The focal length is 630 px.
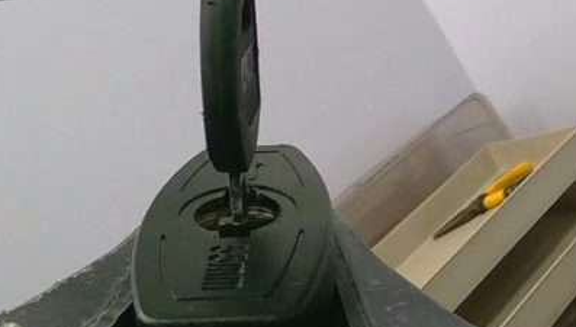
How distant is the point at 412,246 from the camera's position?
0.819 metres

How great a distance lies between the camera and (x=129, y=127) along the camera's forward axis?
0.755m

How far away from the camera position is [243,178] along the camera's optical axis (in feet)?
0.344

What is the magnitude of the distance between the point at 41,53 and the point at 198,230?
0.683 meters

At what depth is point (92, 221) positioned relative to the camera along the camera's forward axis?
28.31 inches

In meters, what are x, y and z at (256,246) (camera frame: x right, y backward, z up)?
(-0.005, -0.098, -0.013)

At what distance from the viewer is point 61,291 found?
0.090 metres

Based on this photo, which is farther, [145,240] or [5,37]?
[5,37]

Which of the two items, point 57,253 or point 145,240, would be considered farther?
point 57,253

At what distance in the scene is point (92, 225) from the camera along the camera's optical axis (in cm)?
71.9

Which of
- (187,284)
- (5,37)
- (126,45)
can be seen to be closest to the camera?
(187,284)

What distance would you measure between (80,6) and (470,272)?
53.9 centimetres

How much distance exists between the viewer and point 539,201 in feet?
2.349

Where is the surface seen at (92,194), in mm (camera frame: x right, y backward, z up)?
(-227, -723, -35)

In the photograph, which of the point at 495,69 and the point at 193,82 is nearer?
the point at 193,82

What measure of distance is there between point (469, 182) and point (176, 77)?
0.423 m

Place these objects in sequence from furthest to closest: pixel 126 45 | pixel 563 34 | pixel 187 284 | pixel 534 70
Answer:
1. pixel 534 70
2. pixel 563 34
3. pixel 126 45
4. pixel 187 284

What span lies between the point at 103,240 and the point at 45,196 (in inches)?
3.22

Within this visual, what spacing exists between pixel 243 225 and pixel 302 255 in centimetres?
1.2

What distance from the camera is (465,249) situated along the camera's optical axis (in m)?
0.654

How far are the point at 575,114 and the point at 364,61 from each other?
1.037ft

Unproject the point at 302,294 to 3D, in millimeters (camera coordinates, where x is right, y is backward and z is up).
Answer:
(2, -88, -18)

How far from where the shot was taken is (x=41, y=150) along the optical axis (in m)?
0.702
